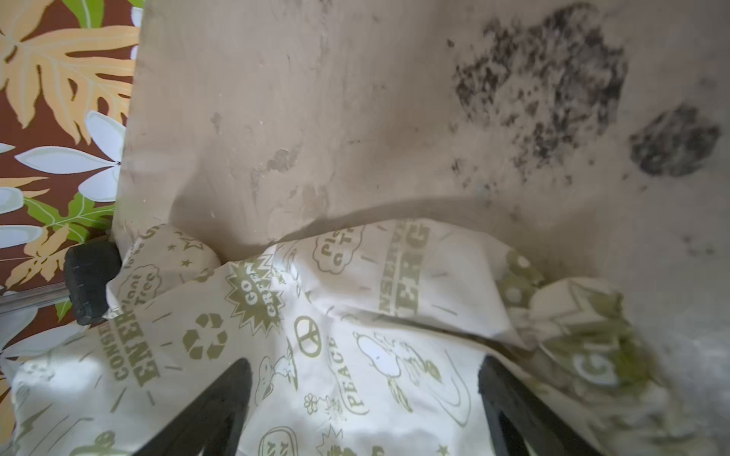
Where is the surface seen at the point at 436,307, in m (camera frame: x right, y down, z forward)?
(0.030, 0.031, 0.105)

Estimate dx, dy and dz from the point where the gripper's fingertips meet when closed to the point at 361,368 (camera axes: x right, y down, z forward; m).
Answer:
(-0.002, 0.032, 0.065)

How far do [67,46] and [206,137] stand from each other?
0.25 meters

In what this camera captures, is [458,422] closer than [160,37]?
Yes

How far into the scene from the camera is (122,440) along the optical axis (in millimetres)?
135

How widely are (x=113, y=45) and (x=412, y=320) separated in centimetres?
47.8

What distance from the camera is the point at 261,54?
179 millimetres

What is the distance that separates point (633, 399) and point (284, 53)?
0.23 metres

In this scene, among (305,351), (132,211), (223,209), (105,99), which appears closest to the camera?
(305,351)

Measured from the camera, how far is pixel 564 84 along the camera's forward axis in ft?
0.30

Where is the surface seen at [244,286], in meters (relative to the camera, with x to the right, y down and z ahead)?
(-0.087, 0.040, 0.188)

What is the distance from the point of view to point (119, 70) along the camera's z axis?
0.35 meters

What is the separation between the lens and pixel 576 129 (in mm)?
91

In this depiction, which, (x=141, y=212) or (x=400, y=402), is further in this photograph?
(x=141, y=212)

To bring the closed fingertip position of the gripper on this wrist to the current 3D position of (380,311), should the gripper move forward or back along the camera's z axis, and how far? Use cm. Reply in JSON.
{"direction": "forward", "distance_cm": 2.4}

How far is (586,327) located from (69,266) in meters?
0.76

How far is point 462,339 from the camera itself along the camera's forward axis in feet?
0.34

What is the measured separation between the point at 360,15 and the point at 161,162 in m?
0.32

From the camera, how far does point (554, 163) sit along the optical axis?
0.315 feet

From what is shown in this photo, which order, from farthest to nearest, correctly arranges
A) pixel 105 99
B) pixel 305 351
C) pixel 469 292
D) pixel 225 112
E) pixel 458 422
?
pixel 105 99, pixel 225 112, pixel 305 351, pixel 458 422, pixel 469 292

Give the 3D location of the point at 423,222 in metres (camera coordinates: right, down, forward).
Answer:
(0.028, -0.002, 0.118)

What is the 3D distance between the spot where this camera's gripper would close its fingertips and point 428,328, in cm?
3.4

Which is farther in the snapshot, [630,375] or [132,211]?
[132,211]

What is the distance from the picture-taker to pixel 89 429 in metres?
0.14

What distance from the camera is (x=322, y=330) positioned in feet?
0.56

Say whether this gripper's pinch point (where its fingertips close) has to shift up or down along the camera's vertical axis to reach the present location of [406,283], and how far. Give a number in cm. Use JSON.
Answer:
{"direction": "up", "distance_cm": 2.8}

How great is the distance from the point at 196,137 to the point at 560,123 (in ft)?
0.95
